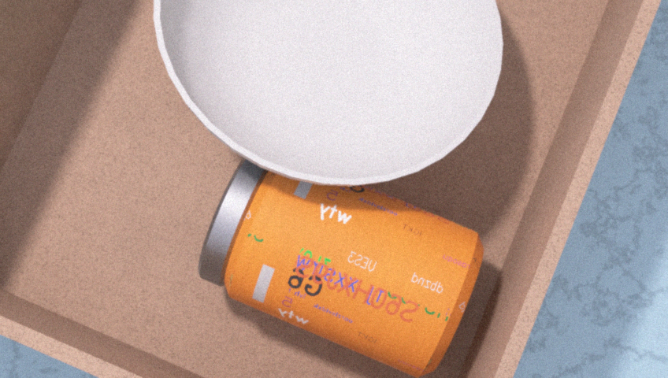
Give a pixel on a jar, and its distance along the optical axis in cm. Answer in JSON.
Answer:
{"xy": [343, 264], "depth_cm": 48.7}

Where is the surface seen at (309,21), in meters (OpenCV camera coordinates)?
(-0.013, -0.093, 0.558)

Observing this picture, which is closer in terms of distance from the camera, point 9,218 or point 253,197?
point 253,197

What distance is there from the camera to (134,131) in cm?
58.0

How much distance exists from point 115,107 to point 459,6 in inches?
8.07

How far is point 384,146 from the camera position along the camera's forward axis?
1.734 feet

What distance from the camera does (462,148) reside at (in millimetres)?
578

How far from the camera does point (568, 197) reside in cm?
45.6

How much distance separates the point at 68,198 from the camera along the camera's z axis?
0.57 meters

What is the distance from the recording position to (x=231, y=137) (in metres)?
0.50

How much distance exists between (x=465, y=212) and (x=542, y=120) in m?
0.07

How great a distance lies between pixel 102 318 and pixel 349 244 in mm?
164

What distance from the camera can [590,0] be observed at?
59.0 centimetres

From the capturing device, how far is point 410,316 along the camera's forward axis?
486mm

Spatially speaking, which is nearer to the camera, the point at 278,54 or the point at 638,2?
the point at 638,2

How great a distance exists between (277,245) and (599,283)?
198 mm

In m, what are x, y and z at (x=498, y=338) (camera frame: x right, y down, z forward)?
(0.078, 0.071, 0.479)

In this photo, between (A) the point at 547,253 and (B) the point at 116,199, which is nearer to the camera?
(A) the point at 547,253
